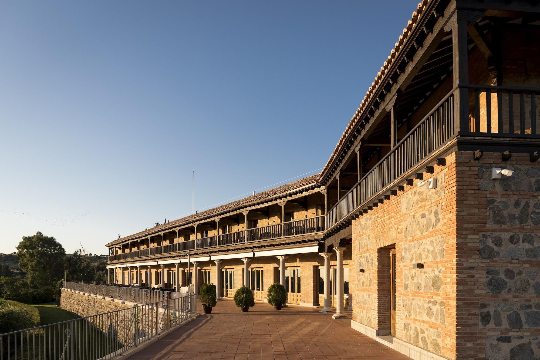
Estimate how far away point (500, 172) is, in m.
7.598
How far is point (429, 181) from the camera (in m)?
8.484
